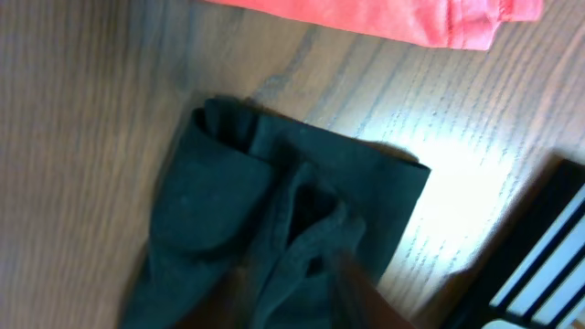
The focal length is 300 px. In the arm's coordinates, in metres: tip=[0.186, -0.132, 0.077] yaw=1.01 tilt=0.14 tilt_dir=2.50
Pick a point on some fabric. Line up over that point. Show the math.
Fabric: pixel (283, 196)
Going straight down, the gripper lands at: (288, 190)
Error right in the image ≈ -0.002 m
Error up in the image ≈ -0.004 m
Image right, in the arm's axes = (cos(yaw), sin(yaw)) = (cos(1.01), sin(1.01)) = (0.532, 0.847)
Image up, in the arm's axes = (-sin(yaw), cos(yaw)) = (-0.847, 0.532)
Move = error right × image right + error up × image up = -0.002 × (0.532, 0.847) + (-0.004) × (-0.847, 0.532) = (0.002, -0.004) m
Goal = tip + move = (0.186, -0.132) + (0.002, -0.004) = (0.188, -0.136) m
Length of the move = √(0.002² + (-0.004)²) = 0.004 m
Lined up before moving (within 0.02 m)? 0.004 < 0.02, so yes
